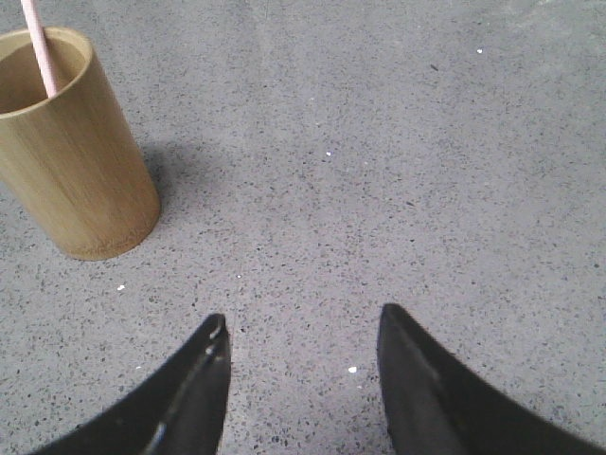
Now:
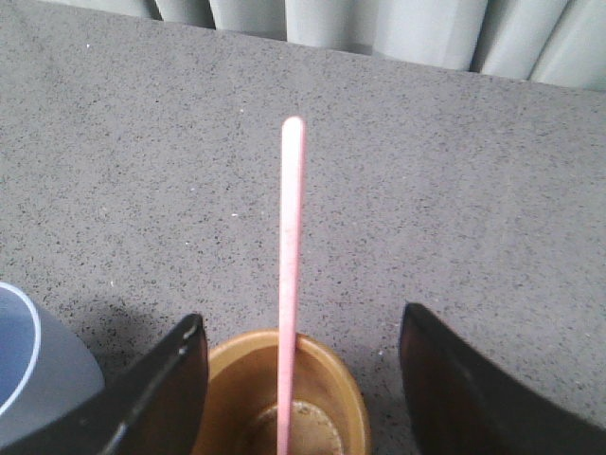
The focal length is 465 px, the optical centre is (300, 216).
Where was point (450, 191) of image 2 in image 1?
[222, 46]
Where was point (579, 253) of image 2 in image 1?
[316, 61]
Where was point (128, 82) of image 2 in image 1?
out of view
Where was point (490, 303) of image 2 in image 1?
[254, 99]
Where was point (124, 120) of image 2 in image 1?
out of view
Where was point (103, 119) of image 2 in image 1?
out of view
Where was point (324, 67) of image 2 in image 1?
out of view
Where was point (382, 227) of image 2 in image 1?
[170, 76]
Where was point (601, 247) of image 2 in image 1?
[330, 55]
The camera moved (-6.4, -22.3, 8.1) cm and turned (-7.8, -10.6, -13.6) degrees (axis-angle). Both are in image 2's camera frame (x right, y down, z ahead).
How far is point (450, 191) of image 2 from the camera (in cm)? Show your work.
Same point in image 1: (222, 46)
Lens distortion: small
Corrected for the turn = (222, 46) rotated by (7.8, 10.6, 13.6) degrees = (358, -33)
Shift in y = -33 − 191 = -224 px
Pixels from centre = -33 − 216 = -249 px
Depth = (focal length × move down − pixels from centre × move ahead) ÷ shift = (465 × (-22.3) − (-249) × 8.1) ÷ (-224) = (-10369.5 − (-2016.9)) ÷ (-224) = -8352.6 ÷ (-224) = 37.3 cm
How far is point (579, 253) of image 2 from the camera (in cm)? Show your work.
Same point in image 1: (316, 61)
Lens distortion: small
Corrected for the turn = (316, 61) rotated by (7.8, 10.6, 13.6) degrees = (454, 1)
Shift in y = 1 − 253 = -252 px
Pixels from centre = 1 − 216 = -215 px
Depth = (focal length × move down − pixels from centre × move ahead) ÷ shift = (465 × (-22.3) − (-215) × 8.1) ÷ (-252) = (-10369.5 − (-1741.5)) ÷ (-252) = -8628 ÷ (-252) = 34.2 cm
